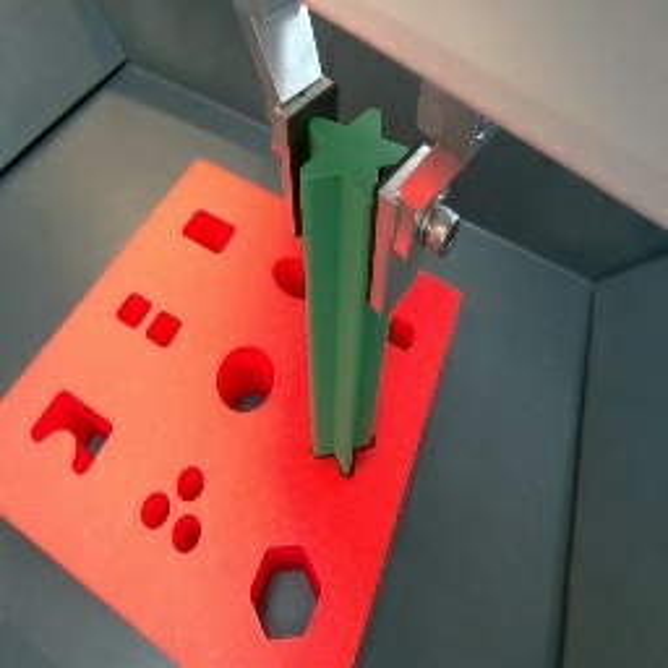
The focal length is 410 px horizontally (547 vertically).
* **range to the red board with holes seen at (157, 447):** 0.231 m
